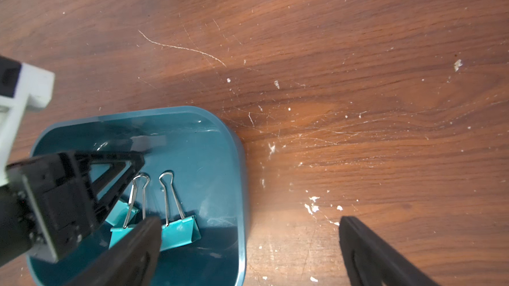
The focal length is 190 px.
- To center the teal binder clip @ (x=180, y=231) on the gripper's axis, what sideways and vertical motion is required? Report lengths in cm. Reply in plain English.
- To center the teal binder clip @ (x=180, y=231) on the tool axis, the gripper moves 7.1 centimetres to the left and 12.0 centimetres down.
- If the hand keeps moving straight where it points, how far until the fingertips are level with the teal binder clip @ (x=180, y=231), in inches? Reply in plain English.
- In the gripper's forward direction, the gap from the tips to the teal binder clip @ (x=180, y=231) measures 3.2 inches.
